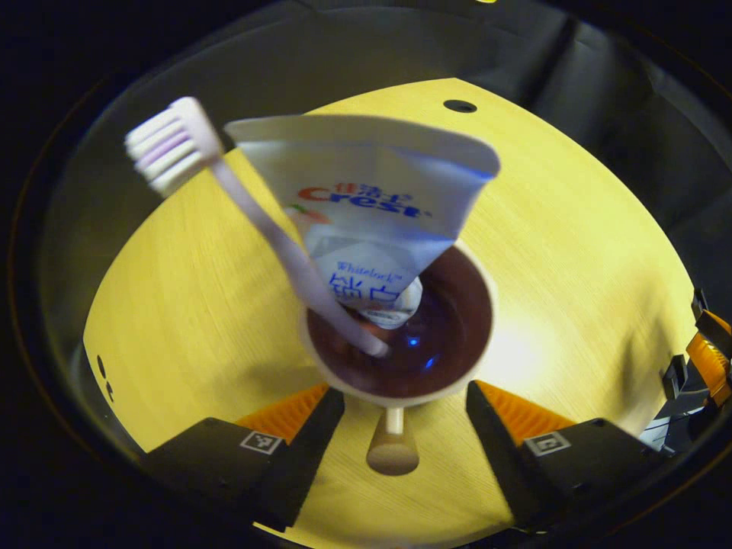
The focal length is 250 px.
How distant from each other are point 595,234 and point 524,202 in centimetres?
11.7

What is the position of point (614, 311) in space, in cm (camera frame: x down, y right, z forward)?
(4.7, 28.0, 16.5)

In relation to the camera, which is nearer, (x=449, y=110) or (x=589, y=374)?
(x=589, y=374)

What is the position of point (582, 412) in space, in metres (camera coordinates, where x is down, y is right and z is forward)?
(0.162, 0.209, 0.132)

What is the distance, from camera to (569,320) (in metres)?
0.171

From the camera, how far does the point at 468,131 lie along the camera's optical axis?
0.819 ft

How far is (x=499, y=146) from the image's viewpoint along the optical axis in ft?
0.799

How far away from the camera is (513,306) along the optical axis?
18.1 centimetres

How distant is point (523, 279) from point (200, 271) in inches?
12.52

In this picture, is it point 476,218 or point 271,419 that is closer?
point 271,419

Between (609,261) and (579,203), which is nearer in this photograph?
(609,261)

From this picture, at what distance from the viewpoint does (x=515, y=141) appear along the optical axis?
9.76 inches

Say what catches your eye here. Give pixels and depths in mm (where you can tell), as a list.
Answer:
- wooden desktop (591, 274): 185 mm
- cup (409, 335)

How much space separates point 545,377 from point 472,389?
106mm

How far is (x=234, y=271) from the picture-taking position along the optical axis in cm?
20.9

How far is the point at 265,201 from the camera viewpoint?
233mm

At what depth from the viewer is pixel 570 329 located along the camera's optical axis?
0.168 m

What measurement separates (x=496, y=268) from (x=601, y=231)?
0.652 feet
